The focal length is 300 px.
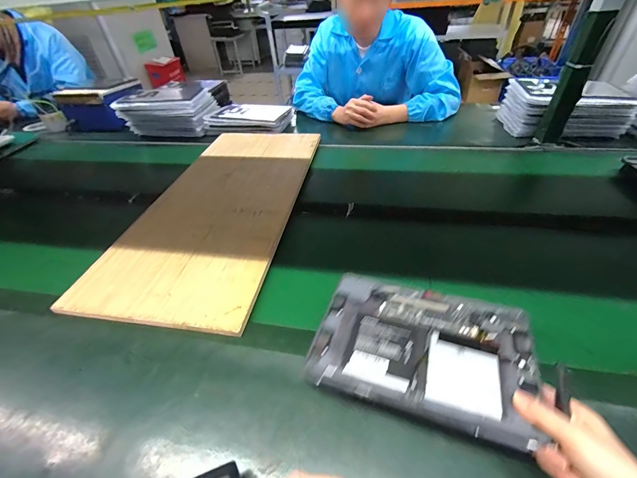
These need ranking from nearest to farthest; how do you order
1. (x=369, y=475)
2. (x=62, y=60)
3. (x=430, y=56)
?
(x=369, y=475) < (x=430, y=56) < (x=62, y=60)

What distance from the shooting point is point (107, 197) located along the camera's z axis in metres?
1.09

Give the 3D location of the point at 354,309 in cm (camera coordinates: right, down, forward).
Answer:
(5.2, 10.0, 42.9)

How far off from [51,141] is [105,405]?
1.24m

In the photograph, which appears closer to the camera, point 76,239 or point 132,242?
point 132,242

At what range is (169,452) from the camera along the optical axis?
0.37m

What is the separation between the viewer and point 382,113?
1.01 meters

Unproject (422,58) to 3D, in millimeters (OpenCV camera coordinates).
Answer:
(345, -599, 997)

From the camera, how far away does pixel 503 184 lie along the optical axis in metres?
0.86

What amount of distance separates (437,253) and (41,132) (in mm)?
1518

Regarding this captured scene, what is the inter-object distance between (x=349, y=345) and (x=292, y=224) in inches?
13.90

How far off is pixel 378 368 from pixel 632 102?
977 mm

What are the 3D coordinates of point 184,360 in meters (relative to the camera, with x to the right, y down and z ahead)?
(-0.201, 0.182, 0.450)

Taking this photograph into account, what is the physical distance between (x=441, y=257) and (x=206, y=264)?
1.576 feet

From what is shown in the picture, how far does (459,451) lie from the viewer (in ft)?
1.11

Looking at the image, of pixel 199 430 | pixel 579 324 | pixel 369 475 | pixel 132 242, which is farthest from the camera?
pixel 132 242

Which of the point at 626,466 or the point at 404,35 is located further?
the point at 404,35

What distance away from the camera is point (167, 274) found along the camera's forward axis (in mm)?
552

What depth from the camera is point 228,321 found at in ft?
1.54

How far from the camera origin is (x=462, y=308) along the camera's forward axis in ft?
1.36

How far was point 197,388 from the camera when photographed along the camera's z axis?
1.387 ft

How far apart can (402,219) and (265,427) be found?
1.582 ft
